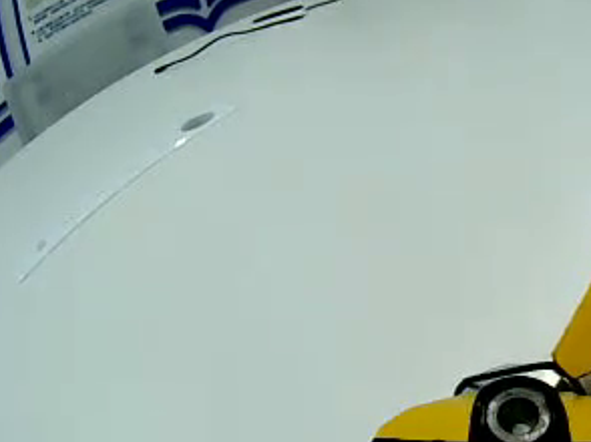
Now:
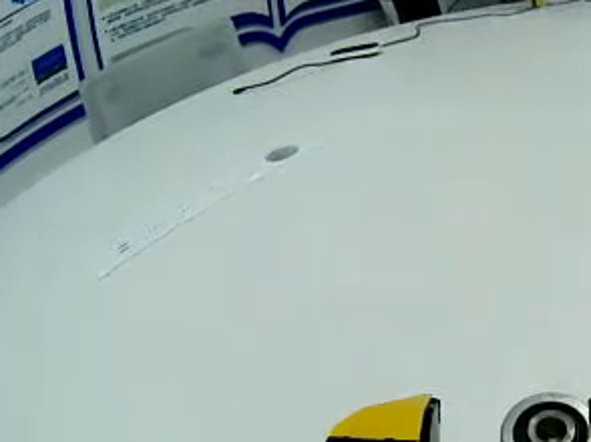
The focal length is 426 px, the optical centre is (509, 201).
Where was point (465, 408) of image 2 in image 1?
[406, 394]
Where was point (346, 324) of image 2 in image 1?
[260, 302]
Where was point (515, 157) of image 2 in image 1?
[448, 99]
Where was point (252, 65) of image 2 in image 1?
[176, 45]
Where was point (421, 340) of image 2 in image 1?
[346, 312]
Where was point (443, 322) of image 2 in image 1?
[371, 288]
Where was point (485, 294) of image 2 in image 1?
[420, 249]
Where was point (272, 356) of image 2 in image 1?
[181, 349]
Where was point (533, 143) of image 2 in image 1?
[467, 84]
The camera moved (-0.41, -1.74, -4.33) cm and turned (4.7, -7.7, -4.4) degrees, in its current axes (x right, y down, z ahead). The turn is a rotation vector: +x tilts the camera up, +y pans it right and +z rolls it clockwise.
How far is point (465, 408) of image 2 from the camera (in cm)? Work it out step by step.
In image 1: (406, 394)
Lens distortion: too large to triangulate
Depth: about 18.7 cm
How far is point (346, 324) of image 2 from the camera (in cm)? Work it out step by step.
In image 1: (260, 302)
Lens distortion: too large to triangulate
Depth: about 23.3 cm
